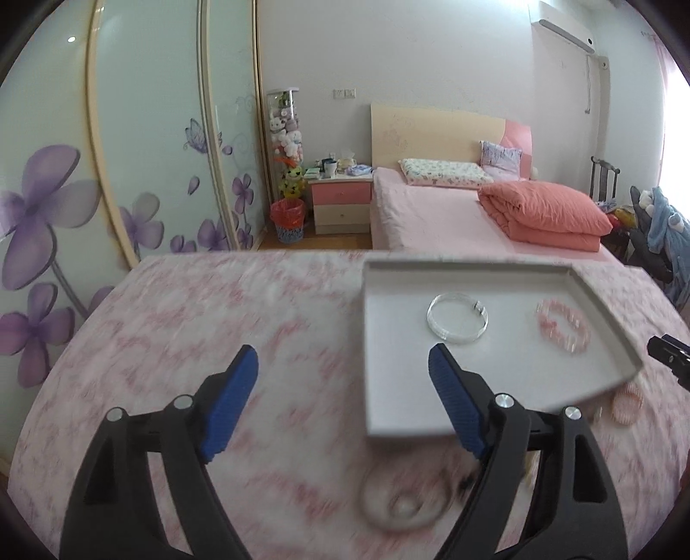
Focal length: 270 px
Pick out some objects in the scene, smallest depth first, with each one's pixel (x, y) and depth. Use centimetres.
white rectangular tray: [512, 356]; 22.4 cm
clear bangle bracelet: [444, 334]; 25.6 cm
pink comforter: [537, 213]; 94.6 cm
bed: [405, 218]; 125.1 cm
floral pillow: [417, 172]; 165.3 cm
floral pillow: [502, 163]; 175.9 cm
red trash bin: [288, 215]; 188.0 cm
pink white nightstand: [341, 203]; 192.9 cm

